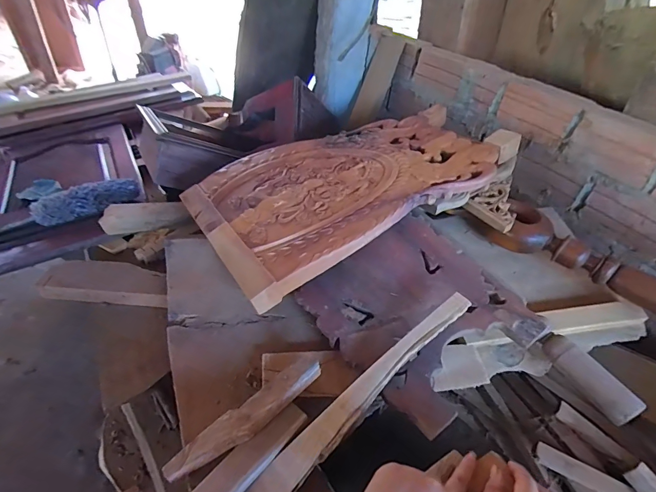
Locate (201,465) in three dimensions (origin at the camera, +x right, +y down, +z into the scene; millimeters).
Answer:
(-154, 266, 448)

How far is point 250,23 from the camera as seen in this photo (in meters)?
1.103

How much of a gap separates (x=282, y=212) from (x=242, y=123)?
572 millimetres

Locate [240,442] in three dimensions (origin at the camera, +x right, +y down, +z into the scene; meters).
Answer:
(-0.109, 0.243, 0.459)

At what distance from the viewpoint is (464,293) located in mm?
606

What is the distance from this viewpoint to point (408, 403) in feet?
1.640

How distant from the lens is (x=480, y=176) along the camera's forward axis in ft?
2.427

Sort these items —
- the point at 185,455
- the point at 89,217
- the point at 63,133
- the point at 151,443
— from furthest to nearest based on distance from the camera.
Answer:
the point at 63,133 → the point at 89,217 → the point at 151,443 → the point at 185,455

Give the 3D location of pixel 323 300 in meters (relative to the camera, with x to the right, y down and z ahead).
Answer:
(-0.009, 0.087, 0.596)

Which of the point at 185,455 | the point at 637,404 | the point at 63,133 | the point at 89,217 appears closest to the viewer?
the point at 185,455

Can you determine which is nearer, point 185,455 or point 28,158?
point 185,455

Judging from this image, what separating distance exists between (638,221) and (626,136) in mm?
167

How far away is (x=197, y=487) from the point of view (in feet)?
1.410

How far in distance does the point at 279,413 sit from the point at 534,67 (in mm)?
1142

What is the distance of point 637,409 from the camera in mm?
517

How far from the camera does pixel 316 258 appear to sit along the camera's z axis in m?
0.557

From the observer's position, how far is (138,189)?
89.3 centimetres

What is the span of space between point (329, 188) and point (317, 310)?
228mm

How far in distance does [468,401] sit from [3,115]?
172.4 centimetres

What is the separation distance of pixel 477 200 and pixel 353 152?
0.261 metres

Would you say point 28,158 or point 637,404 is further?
point 28,158

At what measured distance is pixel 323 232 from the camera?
59.8cm

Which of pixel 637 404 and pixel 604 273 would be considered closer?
pixel 637 404
